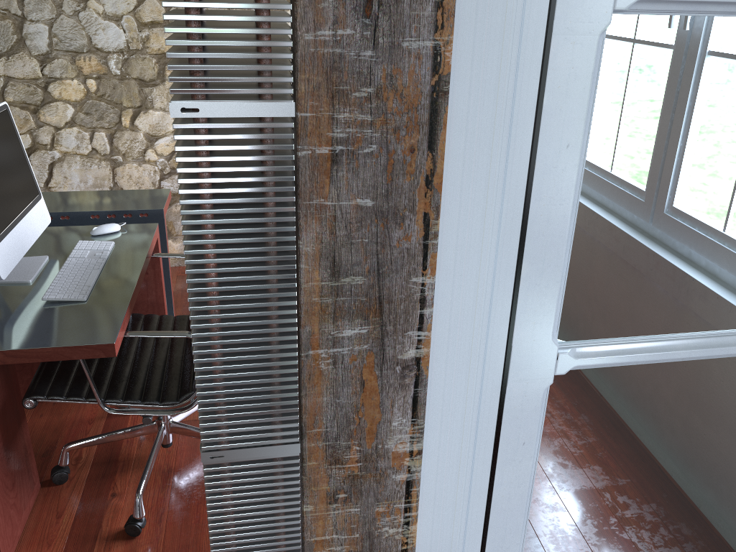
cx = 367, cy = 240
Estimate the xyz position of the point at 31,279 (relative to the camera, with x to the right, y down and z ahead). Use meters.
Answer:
(-1.01, 0.12, 1.91)

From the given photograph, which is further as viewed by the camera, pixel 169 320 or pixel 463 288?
pixel 169 320

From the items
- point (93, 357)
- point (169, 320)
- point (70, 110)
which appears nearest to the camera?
point (93, 357)

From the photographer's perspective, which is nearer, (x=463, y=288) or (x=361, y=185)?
(x=361, y=185)

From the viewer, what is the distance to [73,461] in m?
2.25

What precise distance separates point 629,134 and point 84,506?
81.2 inches

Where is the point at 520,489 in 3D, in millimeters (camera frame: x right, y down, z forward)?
(207, 336, 861)

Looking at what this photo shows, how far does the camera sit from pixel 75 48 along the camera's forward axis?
3253 millimetres

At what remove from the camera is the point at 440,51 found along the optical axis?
0.61 meters

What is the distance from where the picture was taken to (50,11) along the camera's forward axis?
3.17 meters

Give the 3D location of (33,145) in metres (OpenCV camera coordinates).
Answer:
(-1.78, -0.51, 3.39)

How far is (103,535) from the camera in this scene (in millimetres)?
1957

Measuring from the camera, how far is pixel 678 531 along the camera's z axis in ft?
3.19

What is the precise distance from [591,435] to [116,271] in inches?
62.4

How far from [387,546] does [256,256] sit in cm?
46

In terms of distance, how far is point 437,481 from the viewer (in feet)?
2.73

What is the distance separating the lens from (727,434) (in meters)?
0.91

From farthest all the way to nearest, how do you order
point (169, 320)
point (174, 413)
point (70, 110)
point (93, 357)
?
point (70, 110), point (169, 320), point (174, 413), point (93, 357)

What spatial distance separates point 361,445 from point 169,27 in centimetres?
52

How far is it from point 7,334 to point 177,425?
74 cm

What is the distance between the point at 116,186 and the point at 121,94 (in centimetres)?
52

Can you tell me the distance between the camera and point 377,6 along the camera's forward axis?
589 mm
